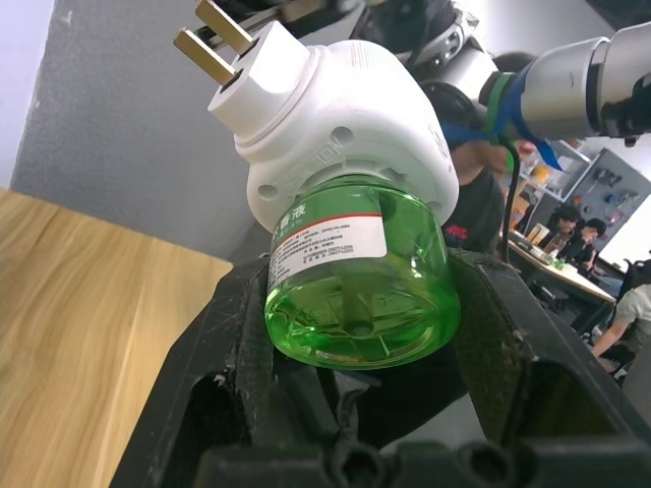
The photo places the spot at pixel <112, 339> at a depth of thirty-two centimetres.
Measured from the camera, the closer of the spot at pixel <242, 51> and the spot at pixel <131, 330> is the spot at pixel <242, 51>.
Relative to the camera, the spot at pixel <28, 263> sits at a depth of thirty-five centimetres.
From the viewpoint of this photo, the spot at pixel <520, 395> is six centimetres away.
